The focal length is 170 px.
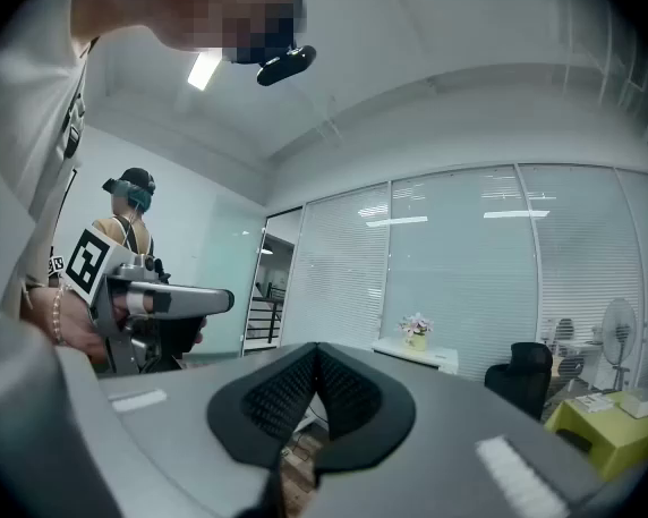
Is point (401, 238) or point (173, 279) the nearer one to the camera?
point (401, 238)

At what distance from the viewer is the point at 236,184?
97.04 inches

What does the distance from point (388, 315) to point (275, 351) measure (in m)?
1.31

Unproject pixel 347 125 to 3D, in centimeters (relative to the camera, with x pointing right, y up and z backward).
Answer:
(35.3, 195.0, -212.4)

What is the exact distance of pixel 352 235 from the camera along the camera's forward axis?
1.66 metres

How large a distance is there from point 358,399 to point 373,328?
53.64 inches

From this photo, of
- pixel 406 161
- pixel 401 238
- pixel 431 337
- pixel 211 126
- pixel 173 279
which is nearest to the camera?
pixel 431 337

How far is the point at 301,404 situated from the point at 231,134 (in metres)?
3.47

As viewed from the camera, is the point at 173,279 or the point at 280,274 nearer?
the point at 173,279

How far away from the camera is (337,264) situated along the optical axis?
1686mm

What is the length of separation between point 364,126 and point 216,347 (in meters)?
3.73

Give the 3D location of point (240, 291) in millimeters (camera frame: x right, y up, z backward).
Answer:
(-1288, -510, -2454)

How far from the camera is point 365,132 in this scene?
1.88 m

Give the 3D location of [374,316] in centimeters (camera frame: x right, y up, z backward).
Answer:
(40.6, -46.2, -130.6)

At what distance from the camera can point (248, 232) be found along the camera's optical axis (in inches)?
101.52

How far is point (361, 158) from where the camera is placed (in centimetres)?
180.9

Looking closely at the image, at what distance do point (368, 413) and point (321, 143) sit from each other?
2991mm

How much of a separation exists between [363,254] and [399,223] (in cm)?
41.3

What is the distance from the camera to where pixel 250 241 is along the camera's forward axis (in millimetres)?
2604

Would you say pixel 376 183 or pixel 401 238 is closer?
pixel 401 238

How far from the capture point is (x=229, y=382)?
0.06 meters

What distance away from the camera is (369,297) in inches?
54.30

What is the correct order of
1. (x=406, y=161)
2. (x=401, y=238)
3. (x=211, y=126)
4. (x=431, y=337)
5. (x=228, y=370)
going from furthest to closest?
(x=211, y=126), (x=406, y=161), (x=401, y=238), (x=431, y=337), (x=228, y=370)
